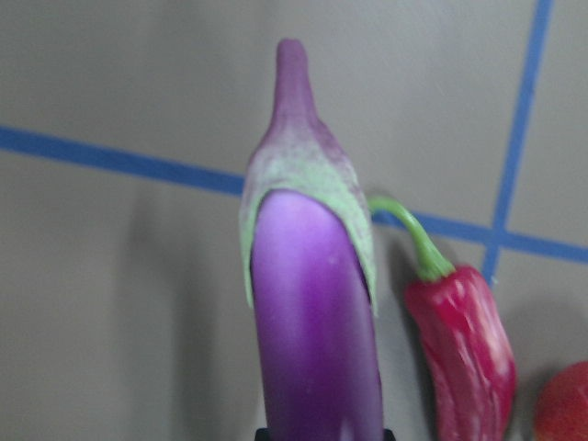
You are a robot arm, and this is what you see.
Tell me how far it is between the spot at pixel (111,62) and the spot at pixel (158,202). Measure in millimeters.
Approximately 67 millimeters.
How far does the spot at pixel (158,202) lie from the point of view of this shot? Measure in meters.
Approximately 0.207 meters.
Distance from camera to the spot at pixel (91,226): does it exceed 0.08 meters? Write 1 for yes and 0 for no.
1
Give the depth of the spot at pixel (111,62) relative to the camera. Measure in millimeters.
Approximately 193 millimeters.
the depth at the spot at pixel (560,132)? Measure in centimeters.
Approximately 24.4 centimeters.
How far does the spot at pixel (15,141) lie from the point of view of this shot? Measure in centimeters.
Approximately 19.3 centimeters.
